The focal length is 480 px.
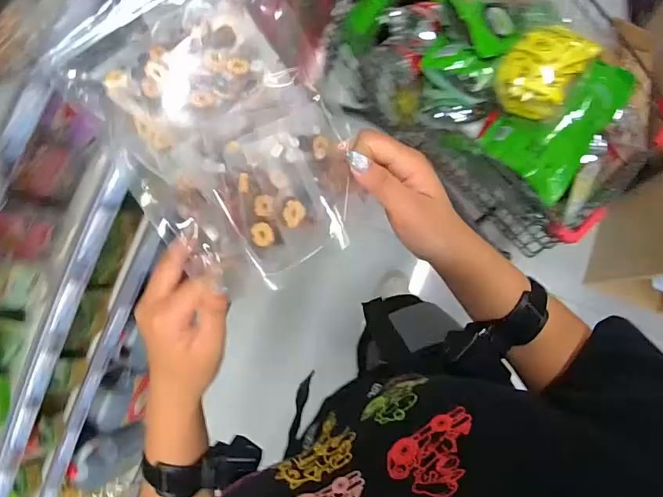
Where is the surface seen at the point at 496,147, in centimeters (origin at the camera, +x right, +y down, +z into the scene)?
(24.2, -13.7, 65.7)

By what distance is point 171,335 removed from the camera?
0.321m

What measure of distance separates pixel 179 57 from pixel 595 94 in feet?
1.999

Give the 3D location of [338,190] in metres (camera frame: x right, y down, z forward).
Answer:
(0.004, -0.039, 0.321)

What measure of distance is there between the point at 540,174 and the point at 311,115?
1.454 feet

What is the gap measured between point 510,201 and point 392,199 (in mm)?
557

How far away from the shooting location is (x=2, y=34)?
1.364 ft

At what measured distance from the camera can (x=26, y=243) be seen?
2.055 ft

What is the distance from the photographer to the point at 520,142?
64.3cm

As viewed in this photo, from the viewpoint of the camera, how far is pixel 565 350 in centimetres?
38.6

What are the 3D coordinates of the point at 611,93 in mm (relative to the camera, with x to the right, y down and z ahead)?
(439, -212, 623)

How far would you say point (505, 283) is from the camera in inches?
14.24

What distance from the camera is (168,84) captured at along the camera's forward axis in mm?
272

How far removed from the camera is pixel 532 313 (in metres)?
0.368

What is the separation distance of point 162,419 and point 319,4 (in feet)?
3.827

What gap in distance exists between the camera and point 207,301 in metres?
0.325
